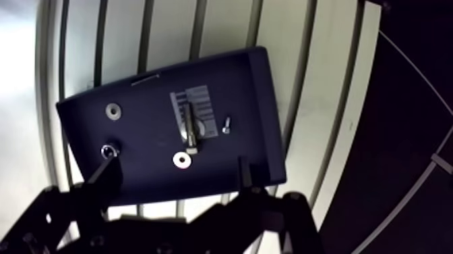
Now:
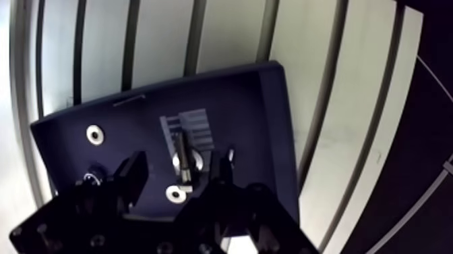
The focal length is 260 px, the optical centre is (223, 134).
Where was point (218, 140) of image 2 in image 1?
[217, 111]
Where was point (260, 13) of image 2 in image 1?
[248, 10]
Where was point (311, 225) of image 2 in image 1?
[298, 186]
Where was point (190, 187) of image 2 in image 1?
[195, 149]
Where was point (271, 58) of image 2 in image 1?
[257, 44]
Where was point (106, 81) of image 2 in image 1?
[124, 66]
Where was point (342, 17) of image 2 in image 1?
[313, 12]
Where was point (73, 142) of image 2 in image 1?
[93, 120]
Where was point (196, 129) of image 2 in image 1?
[199, 102]
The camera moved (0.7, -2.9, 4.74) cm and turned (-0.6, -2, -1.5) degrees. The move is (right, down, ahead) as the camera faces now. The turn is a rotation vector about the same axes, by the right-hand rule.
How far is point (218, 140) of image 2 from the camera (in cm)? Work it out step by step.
Same point in image 1: (217, 111)
Lens distortion: small
Corrected for the turn = (217, 111) rotated by (0.6, 2, 1.5) degrees = (227, 108)
Parallax in y = 108 - 140 = -32 px
Pixels from centre = 108 - 134 = -26 px
Depth = (focal length · move down - pixels from centre · move ahead) / parallax = (260 · (-2.9) - (-26) · 4.74) / (-32) = (-754 - (-123.24)) / (-32) = -630.76 / (-32) = 19.7 cm
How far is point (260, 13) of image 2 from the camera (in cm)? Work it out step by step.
Same point in image 1: (248, 10)
Lens distortion: too large to triangulate
Depth ≈ 16.3 cm
